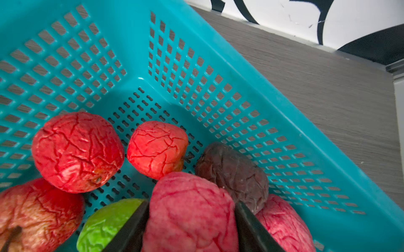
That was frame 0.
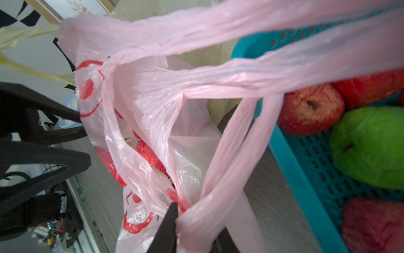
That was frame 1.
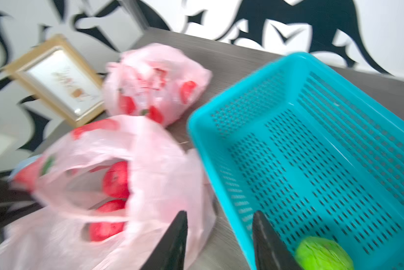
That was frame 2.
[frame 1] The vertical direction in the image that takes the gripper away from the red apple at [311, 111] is down.
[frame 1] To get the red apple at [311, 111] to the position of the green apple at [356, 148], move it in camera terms 29 mm right, 34 mm down and 16 mm back.
